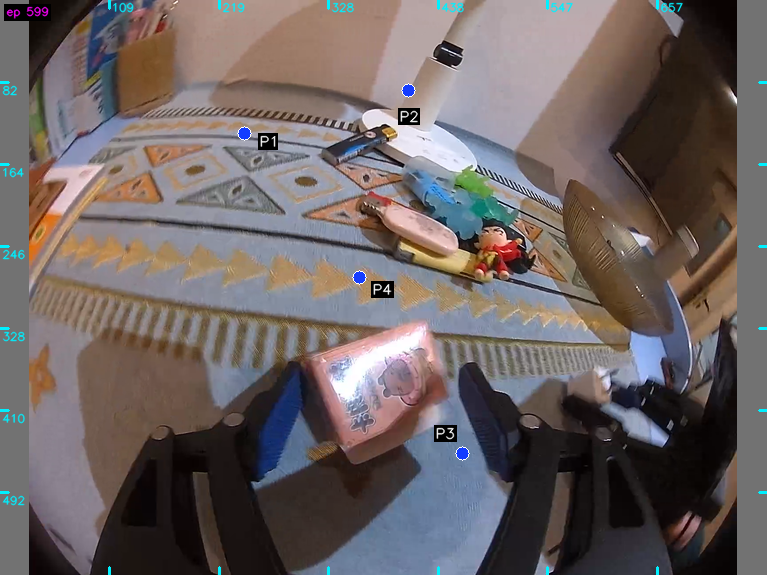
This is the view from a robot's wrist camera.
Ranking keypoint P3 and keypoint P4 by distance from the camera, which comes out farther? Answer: Keypoint P4
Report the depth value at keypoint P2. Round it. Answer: ~32 centimetres
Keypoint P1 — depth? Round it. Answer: ~22 centimetres
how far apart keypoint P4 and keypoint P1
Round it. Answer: ~21 centimetres
